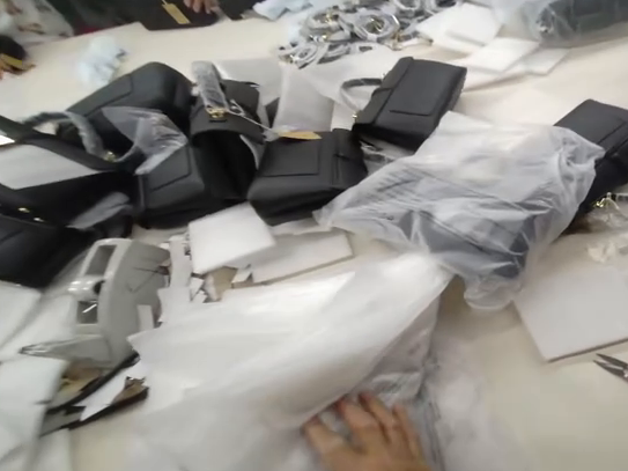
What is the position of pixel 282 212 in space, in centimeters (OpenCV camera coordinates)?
(-3.7, -4.1, 53.0)

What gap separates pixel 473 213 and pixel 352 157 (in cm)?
30.3

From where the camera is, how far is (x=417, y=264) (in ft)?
1.26

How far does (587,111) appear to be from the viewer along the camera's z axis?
42.5 centimetres

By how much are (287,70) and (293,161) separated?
0.860 feet

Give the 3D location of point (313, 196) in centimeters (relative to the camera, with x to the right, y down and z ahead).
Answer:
(0.3, -6.7, 50.6)

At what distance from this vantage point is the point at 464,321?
0.41 m

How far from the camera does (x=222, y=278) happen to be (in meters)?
0.63

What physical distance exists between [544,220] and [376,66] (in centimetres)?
61.5

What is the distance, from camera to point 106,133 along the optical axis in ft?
2.54

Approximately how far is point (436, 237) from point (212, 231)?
0.39m

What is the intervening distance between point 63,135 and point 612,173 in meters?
0.93

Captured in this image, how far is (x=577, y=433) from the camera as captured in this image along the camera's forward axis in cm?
28.4

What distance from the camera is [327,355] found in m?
0.32

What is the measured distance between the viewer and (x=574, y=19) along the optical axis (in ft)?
1.92

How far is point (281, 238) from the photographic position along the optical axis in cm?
59.8

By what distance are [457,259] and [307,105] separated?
0.50 metres

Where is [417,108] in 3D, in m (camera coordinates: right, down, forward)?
(0.168, -0.288, 0.592)
